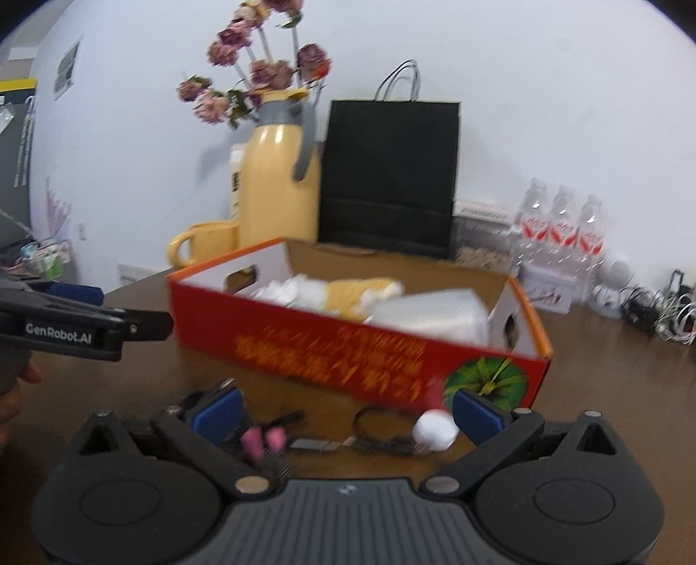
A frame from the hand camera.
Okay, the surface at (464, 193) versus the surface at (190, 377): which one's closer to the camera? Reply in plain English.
The surface at (190, 377) is nearer.

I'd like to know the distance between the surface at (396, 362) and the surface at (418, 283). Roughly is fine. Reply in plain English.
About 23 cm, straight-line.

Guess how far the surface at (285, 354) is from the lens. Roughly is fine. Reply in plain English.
The surface at (285, 354) sits about 25 cm away.

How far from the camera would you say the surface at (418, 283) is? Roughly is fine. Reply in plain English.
It's 42 cm away.

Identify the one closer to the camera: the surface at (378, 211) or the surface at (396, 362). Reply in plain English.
It's the surface at (396, 362).

